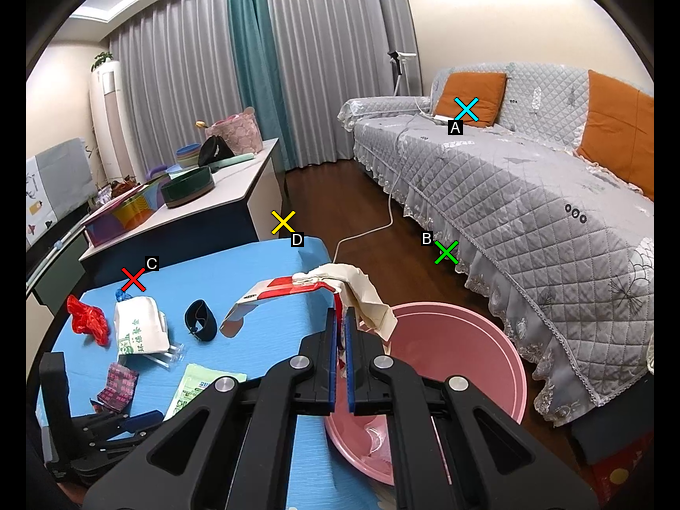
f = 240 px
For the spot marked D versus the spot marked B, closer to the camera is the spot marked B.
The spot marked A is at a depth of one hundred one centimetres.
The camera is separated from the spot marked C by forty-three centimetres.
